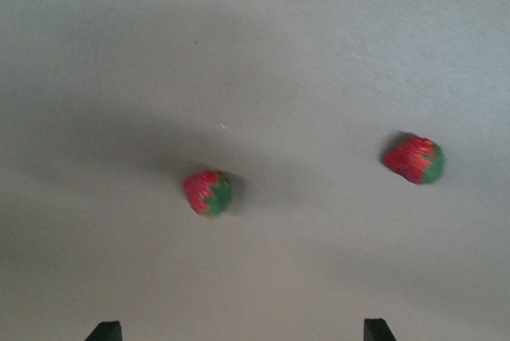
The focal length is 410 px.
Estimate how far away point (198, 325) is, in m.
0.34
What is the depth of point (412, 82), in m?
0.28
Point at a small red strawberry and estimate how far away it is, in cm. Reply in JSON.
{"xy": [208, 188], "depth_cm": 27.6}
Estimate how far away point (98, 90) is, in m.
0.28
